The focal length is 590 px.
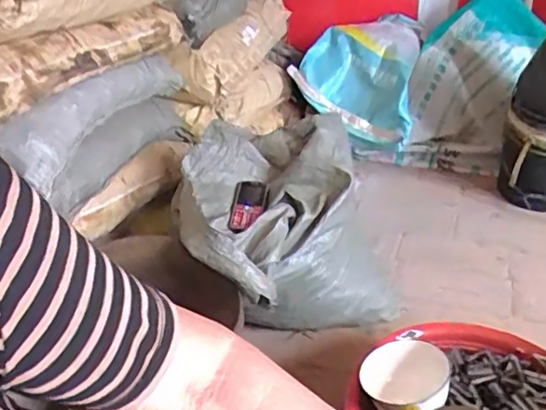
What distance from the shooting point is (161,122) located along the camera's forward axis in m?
1.147

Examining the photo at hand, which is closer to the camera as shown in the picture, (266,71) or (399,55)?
(399,55)

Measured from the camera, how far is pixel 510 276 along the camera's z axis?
51.24 inches

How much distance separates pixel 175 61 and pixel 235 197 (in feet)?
1.312

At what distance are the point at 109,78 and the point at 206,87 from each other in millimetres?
268

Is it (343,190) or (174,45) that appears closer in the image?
(343,190)

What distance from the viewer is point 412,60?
1.377 meters

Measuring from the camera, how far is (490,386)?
2.949 feet

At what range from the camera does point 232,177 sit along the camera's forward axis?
1.041 meters

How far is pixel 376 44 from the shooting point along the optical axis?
4.565 ft

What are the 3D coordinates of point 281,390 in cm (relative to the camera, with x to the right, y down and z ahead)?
(0.5, 10.4, 32.8)

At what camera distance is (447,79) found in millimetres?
1527

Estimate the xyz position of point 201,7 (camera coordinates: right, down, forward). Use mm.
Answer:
(-146, -403, 1197)

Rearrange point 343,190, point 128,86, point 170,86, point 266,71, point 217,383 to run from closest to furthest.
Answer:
point 217,383
point 343,190
point 128,86
point 170,86
point 266,71

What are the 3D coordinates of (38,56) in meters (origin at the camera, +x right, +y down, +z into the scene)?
(-0.347, -0.220, 0.868)

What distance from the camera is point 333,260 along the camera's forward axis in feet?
3.328

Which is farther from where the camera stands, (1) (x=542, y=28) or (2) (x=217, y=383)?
(1) (x=542, y=28)

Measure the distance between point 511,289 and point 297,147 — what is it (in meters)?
0.616

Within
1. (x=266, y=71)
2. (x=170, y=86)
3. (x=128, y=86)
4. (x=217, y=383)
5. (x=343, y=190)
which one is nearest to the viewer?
(x=217, y=383)

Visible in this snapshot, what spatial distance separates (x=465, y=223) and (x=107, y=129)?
0.837m

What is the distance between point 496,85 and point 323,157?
0.765 metres

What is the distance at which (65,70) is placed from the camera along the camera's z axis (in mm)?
909

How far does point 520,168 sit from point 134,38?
0.930 metres
